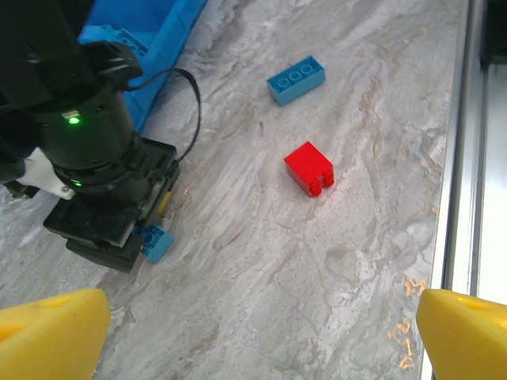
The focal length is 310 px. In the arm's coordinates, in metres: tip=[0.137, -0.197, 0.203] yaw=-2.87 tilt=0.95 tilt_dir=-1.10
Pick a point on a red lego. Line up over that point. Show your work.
Red lego: pixel (309, 168)
Going straight down, the gripper lands at: (323, 335)
Gap right in the image ≈ 0.002 m
Gap up in the image ≈ 0.145 m
Image right, in the arm's axes = (cos(yaw), sin(yaw)) = (cos(-2.87), sin(-2.87)) = (-0.963, -0.268)
Image up, in the arm's axes = (-sin(yaw), cos(yaw)) = (0.268, -0.963)
Move = gap right × image right + gap up × image up = 0.002 × (-0.963, -0.268) + 0.145 × (0.268, -0.963) = (0.037, -0.140) m
Goal = tip + move = (0.137, -0.197) + (0.037, -0.140) = (0.174, -0.337) m
Length of the move = √(0.037² + (-0.140)²) = 0.145 m
Lined up already (within 0.02 m)? 0.145 ≥ 0.02, so no
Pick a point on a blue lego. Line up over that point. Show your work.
Blue lego: pixel (305, 75)
Going straight down, the gripper lands at: (323, 335)
Gap right in the image ≈ 0.006 m, ignoring height (the point only appears left of the landing spot because of the viewpoint)
Gap up in the image ≈ 0.279 m
Image right, in the arm's axes = (cos(yaw), sin(yaw)) = (cos(-2.87), sin(-2.87)) = (-0.963, -0.268)
Image up, in the arm's axes = (-sin(yaw), cos(yaw)) = (0.268, -0.963)
Move = gap right × image right + gap up × image up = 0.006 × (-0.963, -0.268) + 0.279 × (0.268, -0.963) = (0.069, -0.270) m
Goal = tip + move = (0.137, -0.197) + (0.069, -0.270) = (0.206, -0.467) m
Length of the move = √(0.069² + (-0.270)²) = 0.279 m
Lined up already (within 0.02 m)? 0.279 ≥ 0.02, so no
